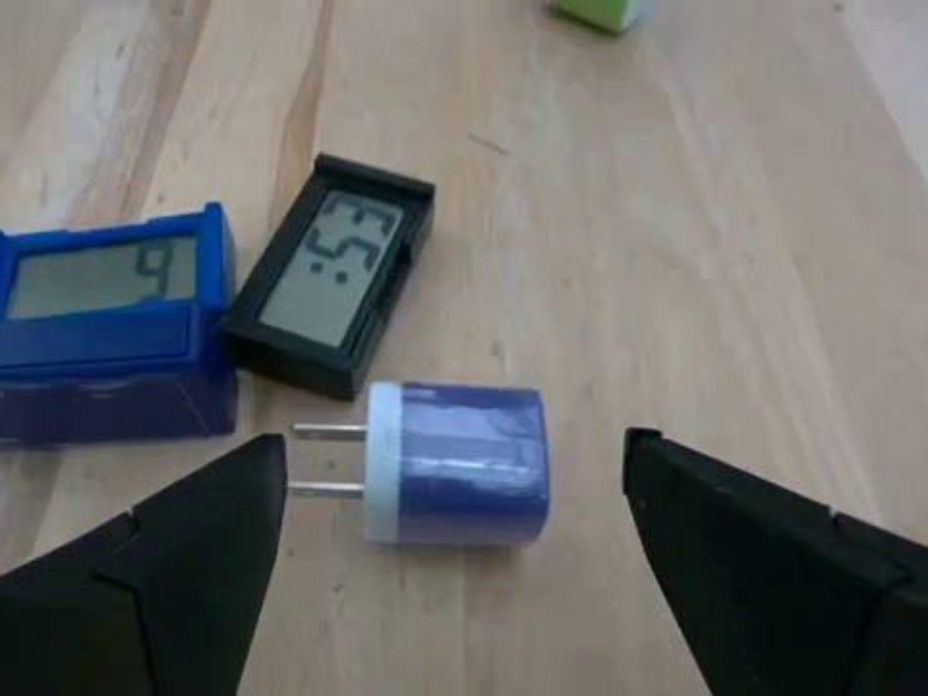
Turning the picture a quarter turn clockwise, is the blue clock at (66,348) then above or below the black clock at (333,260)?
=> above
Of the black clock at (333,260) or the blue clock at (66,348), which would a left-moving sweep hit last?
=> the blue clock
